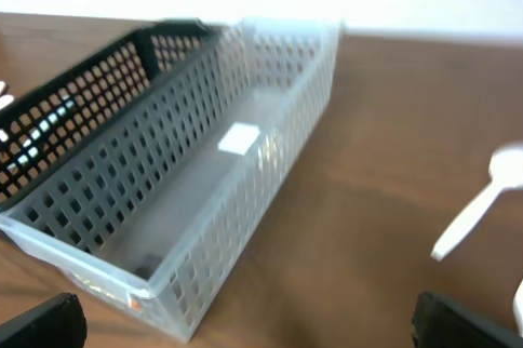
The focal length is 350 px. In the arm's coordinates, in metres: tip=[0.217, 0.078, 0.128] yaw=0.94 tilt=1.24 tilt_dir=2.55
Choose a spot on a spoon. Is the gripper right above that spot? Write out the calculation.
Spoon: pixel (518, 161)
Going straight down, the gripper lands: below the image
Error right in the image ~ 0.235 m
Error up in the image ~ 0.206 m
Image right, in the arm's axes = (cos(yaw), sin(yaw)) = (cos(0.94), sin(0.94)) = (0.590, 0.808)
Image up, in the arm's axes = (-sin(yaw), cos(yaw)) = (-0.808, 0.590)
Move = error right * image right + error up * image up = 0.235 * (0.590, 0.808) + 0.206 * (-0.808, 0.590) = (-0.028, 0.311) m
Goal = tip + move = (0.217, 0.078) + (-0.028, 0.311) = (0.189, 0.389) m
Length of the move = sqrt((-0.028)**2 + 0.311**2) = 0.312 m
Lined up (within 0.02 m)? 0.312 >= 0.02, so no
